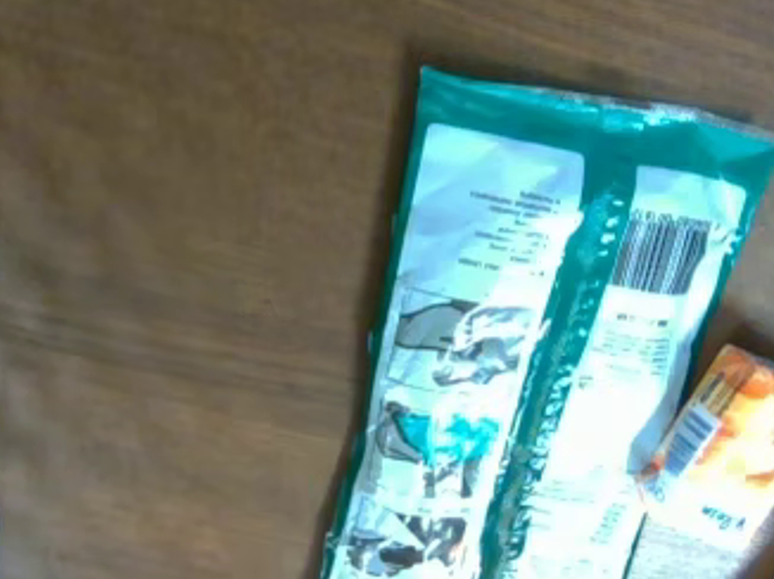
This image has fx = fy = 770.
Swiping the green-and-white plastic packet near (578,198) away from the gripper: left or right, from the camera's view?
right
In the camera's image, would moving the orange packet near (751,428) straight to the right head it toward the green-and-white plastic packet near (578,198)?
no
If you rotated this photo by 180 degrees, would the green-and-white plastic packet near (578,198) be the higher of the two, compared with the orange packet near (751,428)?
no
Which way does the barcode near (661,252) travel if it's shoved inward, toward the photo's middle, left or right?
left
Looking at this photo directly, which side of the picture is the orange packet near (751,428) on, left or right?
right
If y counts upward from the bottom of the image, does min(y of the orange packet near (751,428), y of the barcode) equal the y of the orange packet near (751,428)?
yes
